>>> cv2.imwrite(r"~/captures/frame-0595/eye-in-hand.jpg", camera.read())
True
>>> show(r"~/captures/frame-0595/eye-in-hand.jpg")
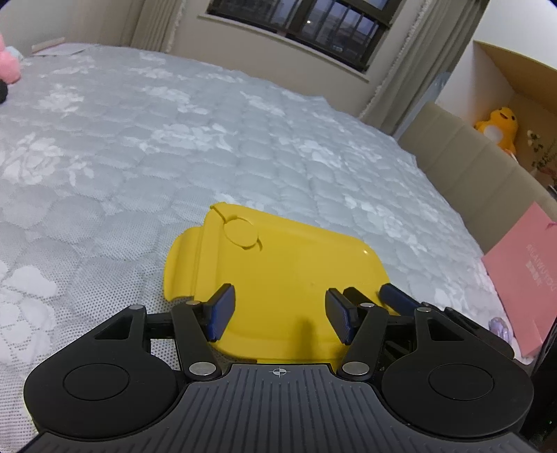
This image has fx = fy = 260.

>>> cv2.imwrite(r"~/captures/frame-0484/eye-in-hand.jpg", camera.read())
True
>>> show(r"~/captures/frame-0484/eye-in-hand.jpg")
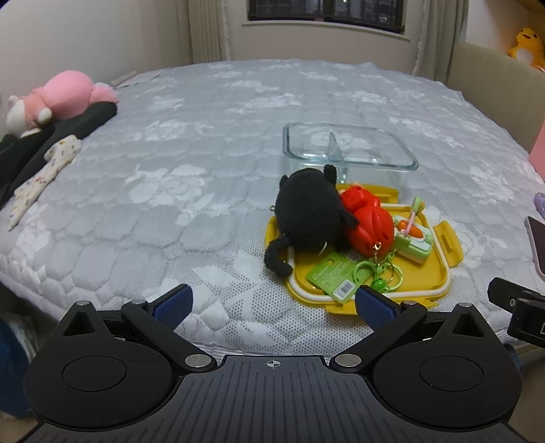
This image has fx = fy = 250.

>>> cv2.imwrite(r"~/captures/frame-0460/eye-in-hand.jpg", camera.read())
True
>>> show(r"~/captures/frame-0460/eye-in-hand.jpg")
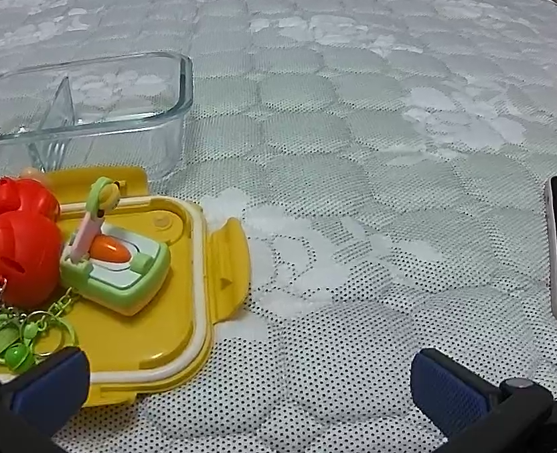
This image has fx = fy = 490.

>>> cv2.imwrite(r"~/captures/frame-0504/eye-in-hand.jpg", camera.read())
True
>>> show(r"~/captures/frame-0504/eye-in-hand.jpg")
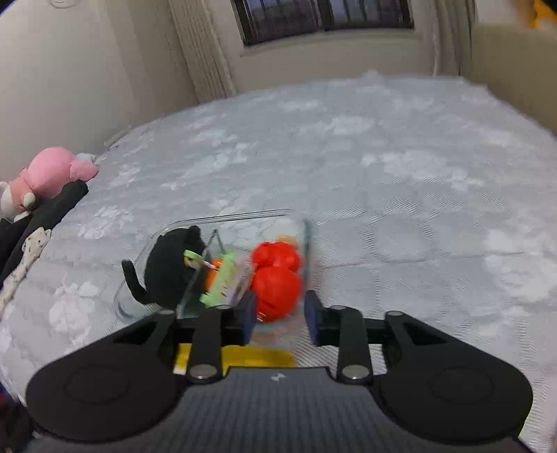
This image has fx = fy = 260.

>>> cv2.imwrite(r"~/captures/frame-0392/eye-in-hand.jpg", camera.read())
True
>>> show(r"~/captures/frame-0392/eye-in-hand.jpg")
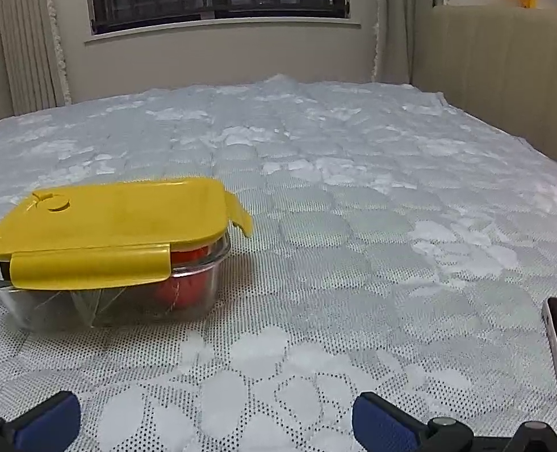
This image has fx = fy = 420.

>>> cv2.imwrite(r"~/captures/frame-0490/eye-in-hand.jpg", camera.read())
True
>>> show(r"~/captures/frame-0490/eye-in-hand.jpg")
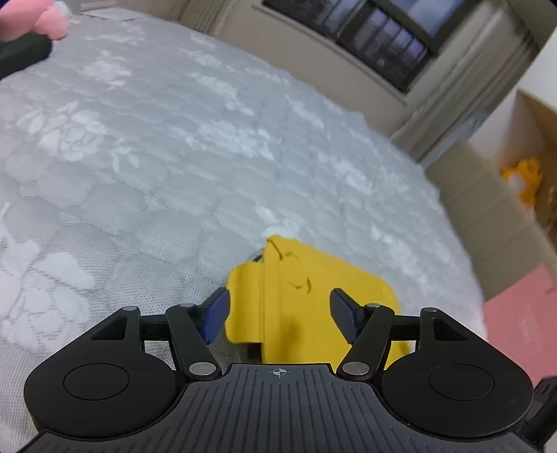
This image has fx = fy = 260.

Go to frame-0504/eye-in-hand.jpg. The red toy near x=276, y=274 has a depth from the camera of two hundred fourteen millimetres.
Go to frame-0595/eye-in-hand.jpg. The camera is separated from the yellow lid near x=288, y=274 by two hundred eight millimetres.
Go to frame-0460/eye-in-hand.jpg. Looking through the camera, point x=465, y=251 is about three hundred five millimetres away.
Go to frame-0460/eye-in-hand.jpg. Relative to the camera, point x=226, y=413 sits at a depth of two hundred twenty-two millimetres.
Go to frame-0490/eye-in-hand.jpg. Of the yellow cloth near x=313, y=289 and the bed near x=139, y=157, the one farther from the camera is the bed.
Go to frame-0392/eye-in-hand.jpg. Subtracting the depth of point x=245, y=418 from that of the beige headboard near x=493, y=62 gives seven hundred seventy-one millimetres.
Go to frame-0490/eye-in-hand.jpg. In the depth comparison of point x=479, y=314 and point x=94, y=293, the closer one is point x=94, y=293.
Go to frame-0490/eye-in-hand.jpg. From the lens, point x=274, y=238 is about two hundred thirty millimetres away.
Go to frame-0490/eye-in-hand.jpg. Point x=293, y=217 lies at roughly three hundred ninety-four millimetres from the camera.
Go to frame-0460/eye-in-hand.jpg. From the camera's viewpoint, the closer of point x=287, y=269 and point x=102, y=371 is point x=102, y=371.
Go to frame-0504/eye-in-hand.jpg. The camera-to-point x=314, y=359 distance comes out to one hundred ninety-three millimetres.
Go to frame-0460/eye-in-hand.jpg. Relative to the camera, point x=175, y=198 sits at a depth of three hundred twenty-three millimetres.
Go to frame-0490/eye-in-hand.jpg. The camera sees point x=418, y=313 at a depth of four hundred twenty-one millimetres.
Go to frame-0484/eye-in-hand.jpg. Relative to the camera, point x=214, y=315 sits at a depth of two hundred twenty-eight millimetres.
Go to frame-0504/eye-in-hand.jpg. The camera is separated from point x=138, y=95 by one thousand three hundred seventy-seven millimetres.
